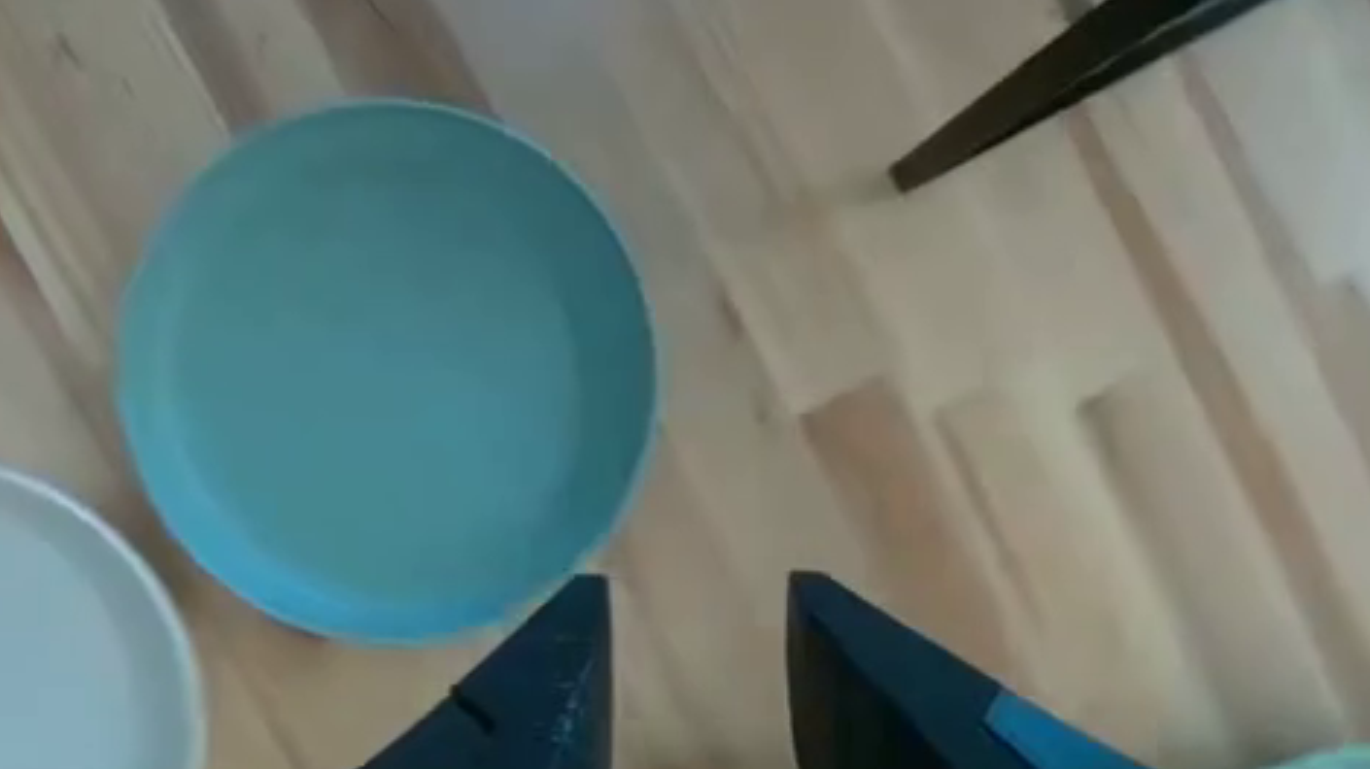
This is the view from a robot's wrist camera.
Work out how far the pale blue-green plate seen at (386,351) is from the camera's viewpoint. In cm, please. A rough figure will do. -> 34
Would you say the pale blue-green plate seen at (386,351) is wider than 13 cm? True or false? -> True.
